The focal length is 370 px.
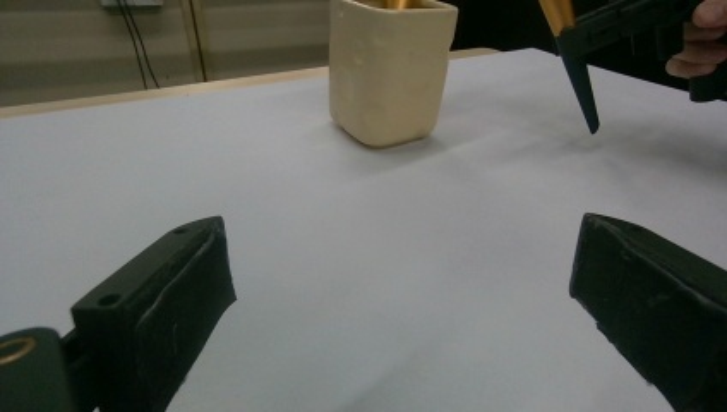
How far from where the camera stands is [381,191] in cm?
27.0

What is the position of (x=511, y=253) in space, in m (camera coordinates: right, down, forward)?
(0.090, 0.029, 0.226)

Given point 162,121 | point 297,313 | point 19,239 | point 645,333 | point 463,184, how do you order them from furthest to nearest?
point 162,121 → point 463,184 → point 19,239 → point 297,313 → point 645,333

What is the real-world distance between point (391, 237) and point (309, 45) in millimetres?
1573

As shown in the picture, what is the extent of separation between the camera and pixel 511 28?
3.930ft

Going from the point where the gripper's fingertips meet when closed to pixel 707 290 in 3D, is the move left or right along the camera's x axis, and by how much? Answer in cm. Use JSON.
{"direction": "right", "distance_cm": 4.7}

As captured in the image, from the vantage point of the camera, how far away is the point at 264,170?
0.925 ft

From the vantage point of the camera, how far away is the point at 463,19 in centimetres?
138.0

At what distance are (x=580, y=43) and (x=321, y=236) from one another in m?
0.26

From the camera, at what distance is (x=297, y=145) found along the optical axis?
12.46 inches

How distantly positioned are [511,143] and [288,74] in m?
0.33

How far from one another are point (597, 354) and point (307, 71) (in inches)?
19.61

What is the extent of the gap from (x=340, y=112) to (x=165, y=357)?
28.3 cm

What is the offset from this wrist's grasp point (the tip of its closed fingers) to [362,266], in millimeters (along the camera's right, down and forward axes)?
(-10, 26, 95)

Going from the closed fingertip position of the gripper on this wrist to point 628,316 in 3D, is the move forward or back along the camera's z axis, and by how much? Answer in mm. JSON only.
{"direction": "back", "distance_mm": 39}

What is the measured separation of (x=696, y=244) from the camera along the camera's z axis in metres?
0.25

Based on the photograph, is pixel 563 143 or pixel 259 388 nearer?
pixel 259 388

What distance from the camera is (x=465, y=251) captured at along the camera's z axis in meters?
0.23

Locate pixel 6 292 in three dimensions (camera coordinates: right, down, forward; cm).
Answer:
(-17.3, 4.2, 17.9)

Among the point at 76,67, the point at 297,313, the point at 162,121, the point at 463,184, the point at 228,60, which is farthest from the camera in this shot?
the point at 228,60

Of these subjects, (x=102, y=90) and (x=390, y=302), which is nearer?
(x=390, y=302)

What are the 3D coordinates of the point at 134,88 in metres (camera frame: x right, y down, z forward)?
(-0.788, -0.404, 1.269)

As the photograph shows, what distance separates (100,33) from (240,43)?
45.5 centimetres

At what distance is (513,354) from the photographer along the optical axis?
17.1 cm

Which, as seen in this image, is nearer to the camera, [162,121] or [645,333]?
[645,333]

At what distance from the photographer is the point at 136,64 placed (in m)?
1.23

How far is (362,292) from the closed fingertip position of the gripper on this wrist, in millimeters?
89
